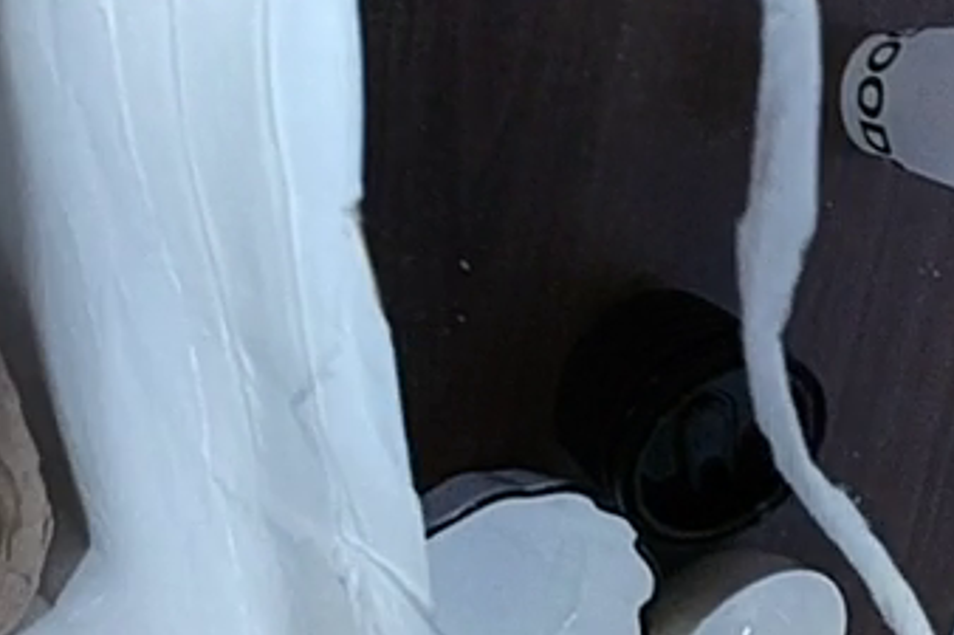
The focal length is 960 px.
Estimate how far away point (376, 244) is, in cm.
36.2
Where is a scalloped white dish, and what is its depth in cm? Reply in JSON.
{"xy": [543, 579], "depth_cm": 41.5}
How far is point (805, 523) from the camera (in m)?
0.492
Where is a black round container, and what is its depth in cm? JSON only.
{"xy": [656, 404], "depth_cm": 33.0}
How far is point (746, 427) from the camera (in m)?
0.369
